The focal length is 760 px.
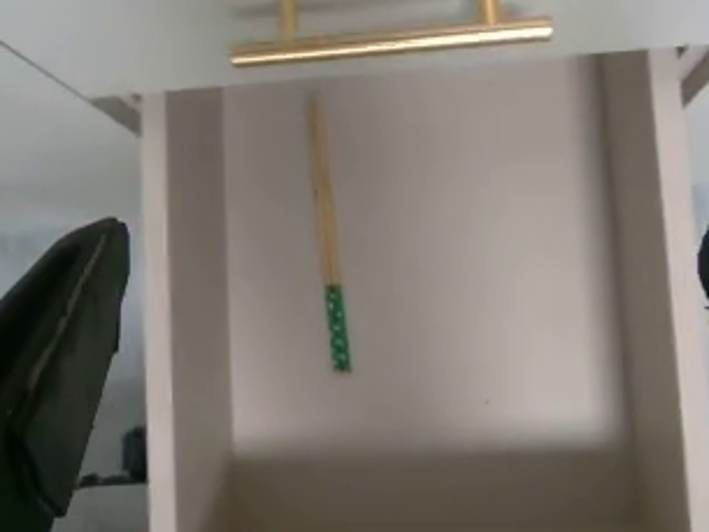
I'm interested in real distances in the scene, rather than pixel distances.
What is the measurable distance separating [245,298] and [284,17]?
323mm

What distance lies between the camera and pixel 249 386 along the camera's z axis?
629 millimetres

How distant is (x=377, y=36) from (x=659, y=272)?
0.939 ft

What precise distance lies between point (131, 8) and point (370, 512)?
1.407 ft

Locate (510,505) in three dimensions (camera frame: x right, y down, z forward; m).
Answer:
(0.122, 0.187, 0.591)

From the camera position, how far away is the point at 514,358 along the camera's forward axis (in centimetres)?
60.1

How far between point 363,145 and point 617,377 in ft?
0.907

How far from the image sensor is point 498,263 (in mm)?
615

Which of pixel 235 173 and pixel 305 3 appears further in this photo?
pixel 235 173

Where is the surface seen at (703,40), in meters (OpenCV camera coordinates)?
(0.196, -0.127, 0.423)

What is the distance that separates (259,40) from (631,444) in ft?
1.357

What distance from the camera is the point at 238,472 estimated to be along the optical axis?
2.038 feet

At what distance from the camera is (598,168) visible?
605 millimetres

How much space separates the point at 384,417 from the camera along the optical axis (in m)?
0.613

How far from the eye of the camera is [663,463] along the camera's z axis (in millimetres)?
520

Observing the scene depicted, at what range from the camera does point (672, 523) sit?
0.498m

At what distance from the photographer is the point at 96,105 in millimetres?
462

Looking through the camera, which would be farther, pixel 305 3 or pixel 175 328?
pixel 175 328

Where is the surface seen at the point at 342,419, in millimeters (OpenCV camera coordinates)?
(-9, 125, 618)

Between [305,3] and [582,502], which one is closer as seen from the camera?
[305,3]

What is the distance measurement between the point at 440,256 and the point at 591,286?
12.2 centimetres
